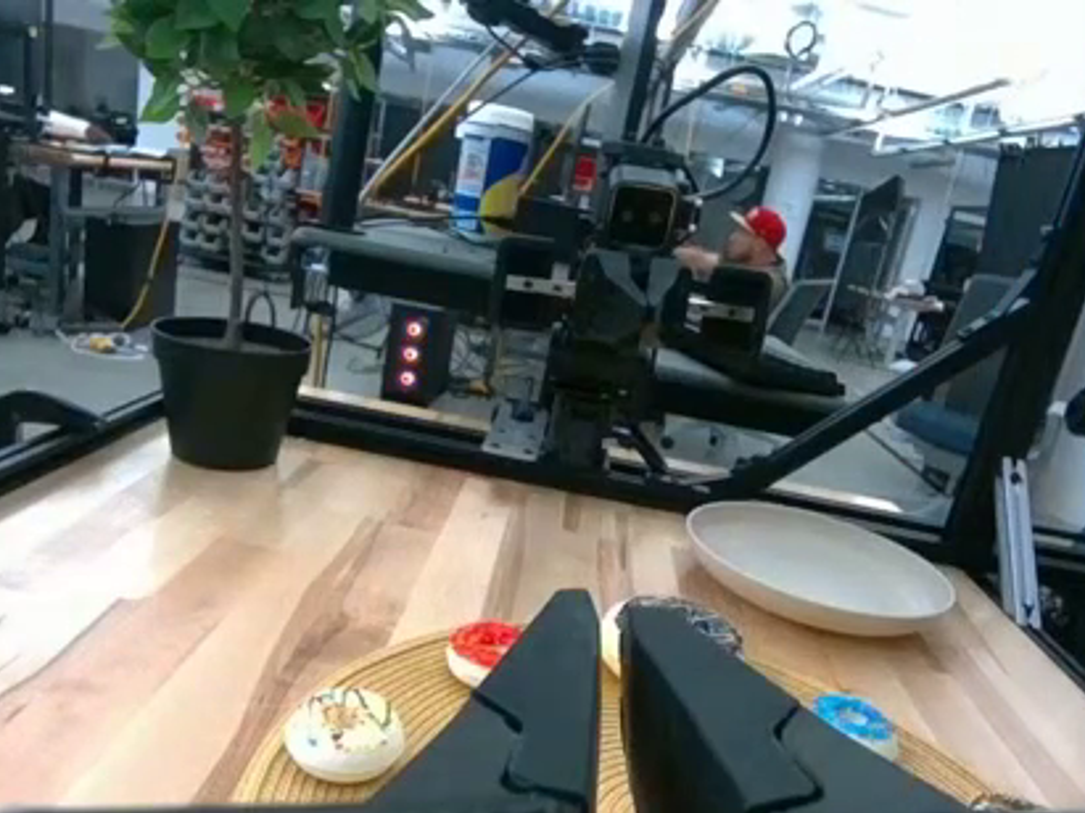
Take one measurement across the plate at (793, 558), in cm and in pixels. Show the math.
Physical size ≈ 18.5 cm
Edges: (687, 527), (943, 612)
Apparent size = √((943 - 687)² + (612 - 527)²) = 270 px
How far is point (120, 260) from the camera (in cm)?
380.9
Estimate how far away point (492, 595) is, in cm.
51.8
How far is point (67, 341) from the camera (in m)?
3.37
